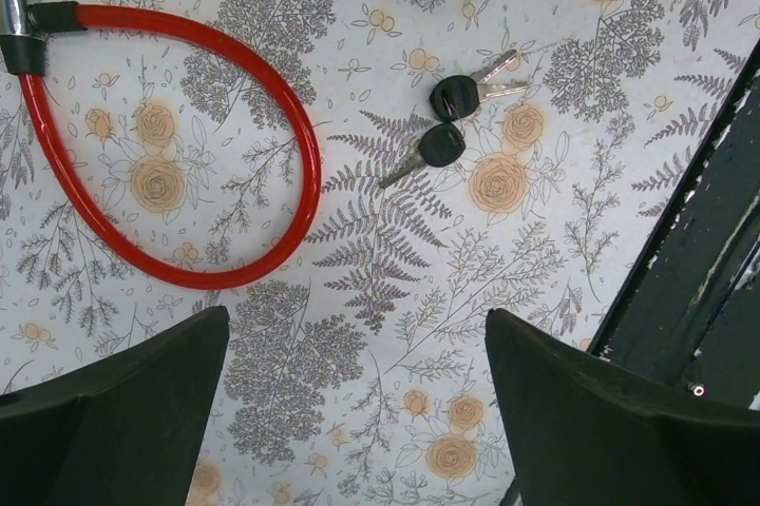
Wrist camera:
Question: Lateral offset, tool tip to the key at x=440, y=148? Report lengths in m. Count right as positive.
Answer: +0.053

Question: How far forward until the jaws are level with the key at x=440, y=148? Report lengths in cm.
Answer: 16.6

